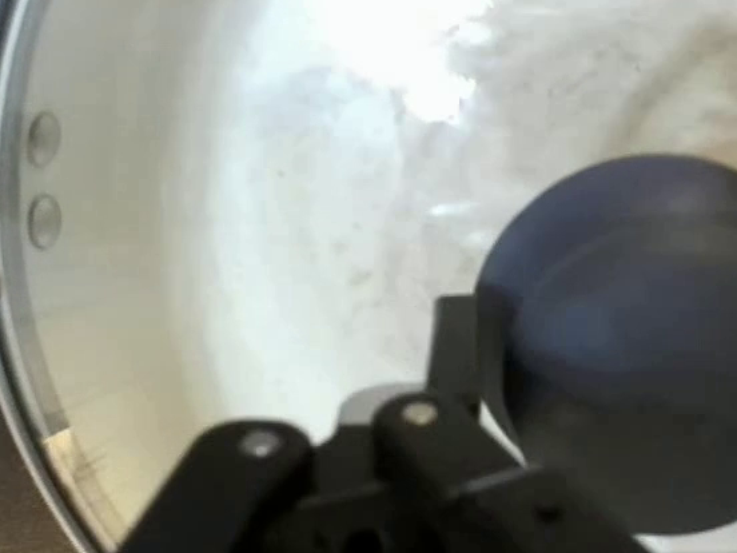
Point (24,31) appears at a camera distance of 20 centimeters.
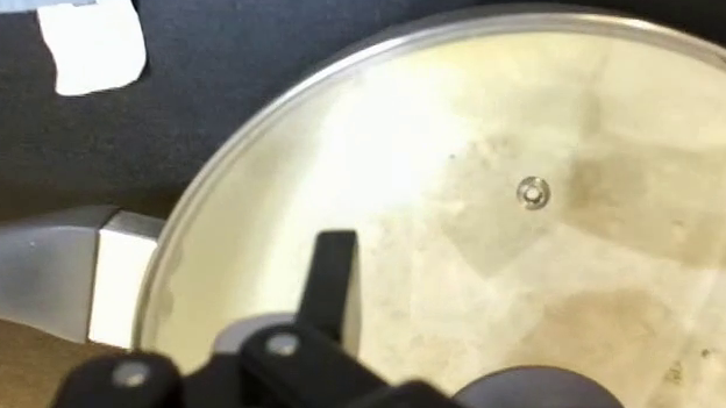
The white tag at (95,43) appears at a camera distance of 33 centimeters.
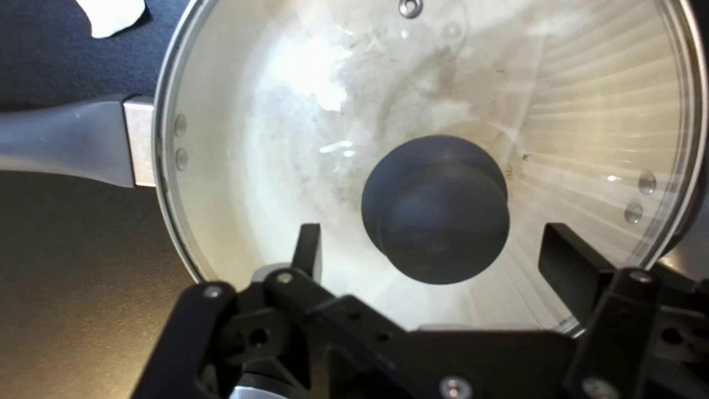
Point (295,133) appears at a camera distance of 27 centimeters.
